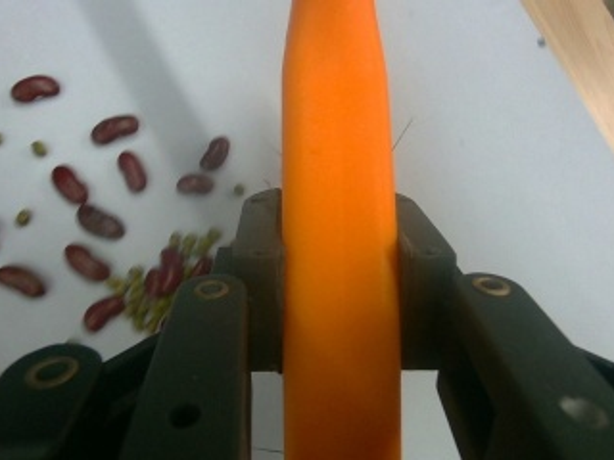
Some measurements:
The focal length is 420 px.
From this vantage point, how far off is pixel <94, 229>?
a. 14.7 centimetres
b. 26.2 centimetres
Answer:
a
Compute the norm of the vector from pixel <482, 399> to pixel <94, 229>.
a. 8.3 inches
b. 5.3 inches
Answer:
b
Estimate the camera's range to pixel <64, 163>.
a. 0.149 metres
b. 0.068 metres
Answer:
a
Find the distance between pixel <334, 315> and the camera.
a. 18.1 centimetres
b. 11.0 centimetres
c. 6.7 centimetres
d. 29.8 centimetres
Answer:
c
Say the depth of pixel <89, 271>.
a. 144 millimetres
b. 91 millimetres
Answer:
a
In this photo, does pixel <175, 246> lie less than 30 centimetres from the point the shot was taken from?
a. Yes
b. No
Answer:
a
